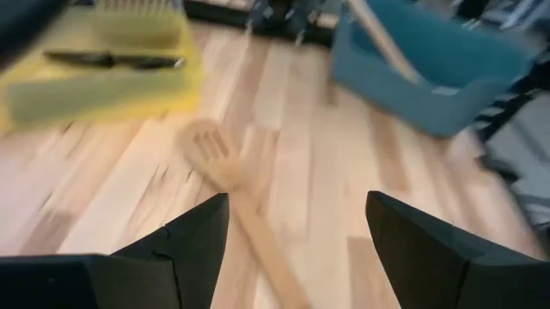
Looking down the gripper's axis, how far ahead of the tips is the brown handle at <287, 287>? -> That'd be 9.8 cm.
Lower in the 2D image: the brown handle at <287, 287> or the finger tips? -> The brown handle at <287, 287> is lower in the 2D image.
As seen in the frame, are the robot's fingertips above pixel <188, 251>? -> Yes.
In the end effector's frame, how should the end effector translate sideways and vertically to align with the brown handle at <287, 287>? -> You'd move 0.1 cm left and 14.0 cm down.
